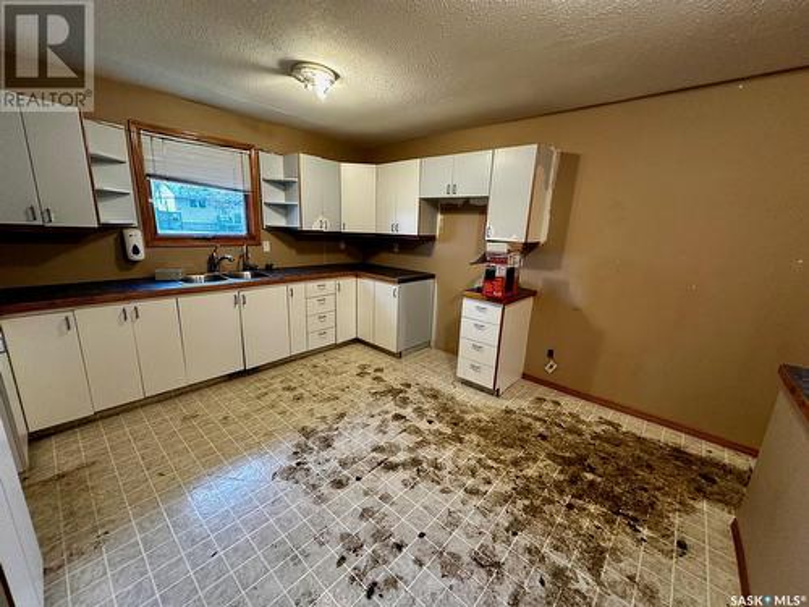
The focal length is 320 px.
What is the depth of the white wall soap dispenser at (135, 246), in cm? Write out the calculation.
Opposite edges: (131, 227), (137, 262)
True span: about 28.9 cm
Span in the image = sqrt((137 - 131)^2 + (262 - 227)^2) = 36 px
Depth = focal length * true span / span in the image = 320 * 28.9 / 36 = 256.9 cm
